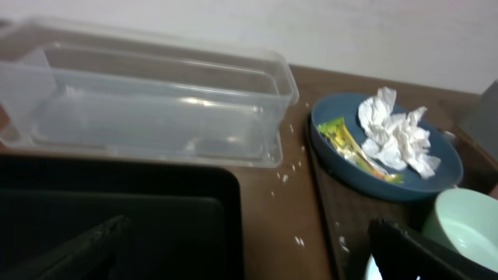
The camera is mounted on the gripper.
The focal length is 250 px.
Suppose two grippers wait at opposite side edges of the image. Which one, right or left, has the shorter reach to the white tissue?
right
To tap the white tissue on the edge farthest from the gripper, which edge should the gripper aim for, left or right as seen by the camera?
right
